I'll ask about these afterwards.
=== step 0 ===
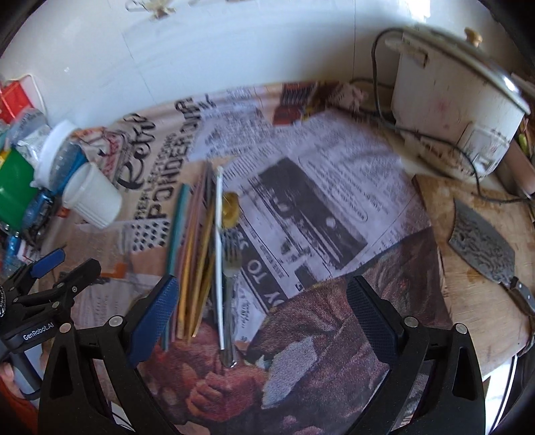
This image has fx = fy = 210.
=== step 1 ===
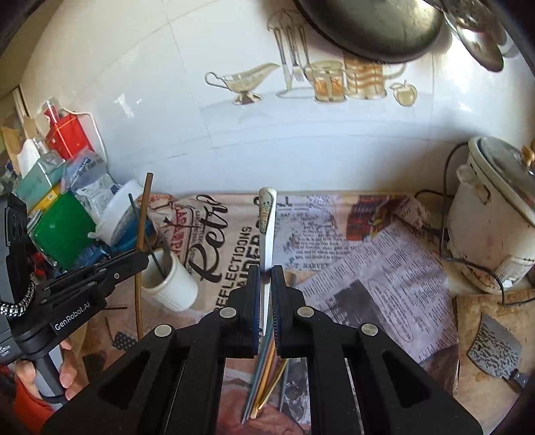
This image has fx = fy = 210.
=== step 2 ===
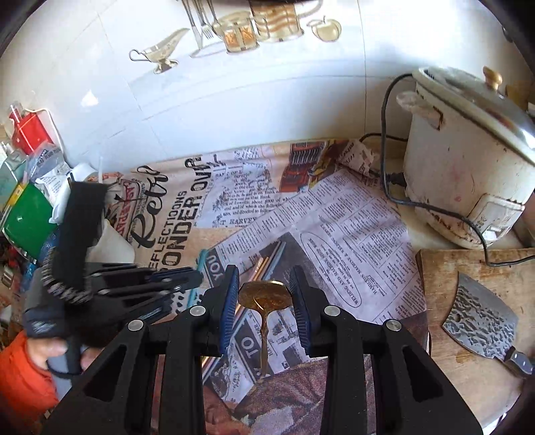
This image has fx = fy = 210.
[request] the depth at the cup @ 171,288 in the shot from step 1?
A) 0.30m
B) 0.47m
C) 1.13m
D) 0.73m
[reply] A
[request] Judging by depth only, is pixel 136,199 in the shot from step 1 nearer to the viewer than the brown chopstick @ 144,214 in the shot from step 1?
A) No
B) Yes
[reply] A
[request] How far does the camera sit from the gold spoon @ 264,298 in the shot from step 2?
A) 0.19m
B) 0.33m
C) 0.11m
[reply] C
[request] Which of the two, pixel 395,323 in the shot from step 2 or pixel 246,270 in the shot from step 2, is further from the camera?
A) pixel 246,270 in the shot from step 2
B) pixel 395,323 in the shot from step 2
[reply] A
